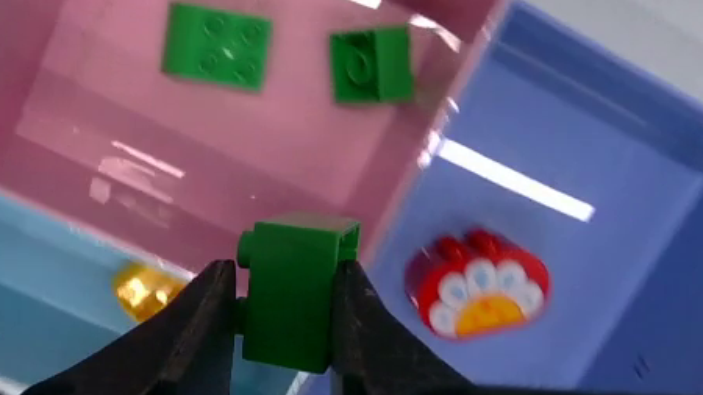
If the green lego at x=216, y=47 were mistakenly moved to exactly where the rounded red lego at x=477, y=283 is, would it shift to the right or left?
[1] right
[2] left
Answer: 1
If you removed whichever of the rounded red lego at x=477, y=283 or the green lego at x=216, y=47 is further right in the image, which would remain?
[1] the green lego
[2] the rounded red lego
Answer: 1
